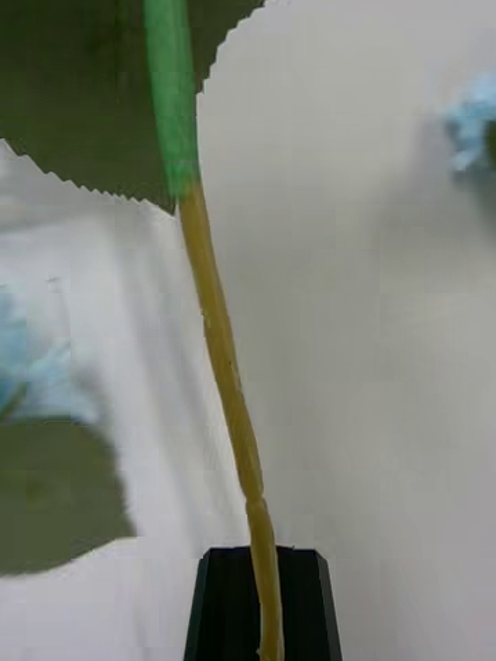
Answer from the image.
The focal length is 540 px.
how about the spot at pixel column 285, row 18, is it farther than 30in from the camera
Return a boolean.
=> false
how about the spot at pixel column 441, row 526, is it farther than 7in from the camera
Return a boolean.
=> true
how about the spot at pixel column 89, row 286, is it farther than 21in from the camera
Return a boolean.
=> false
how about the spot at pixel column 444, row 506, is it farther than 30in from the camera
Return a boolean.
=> false
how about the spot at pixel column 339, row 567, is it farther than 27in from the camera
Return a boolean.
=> false
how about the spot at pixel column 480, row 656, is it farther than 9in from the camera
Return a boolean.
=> true
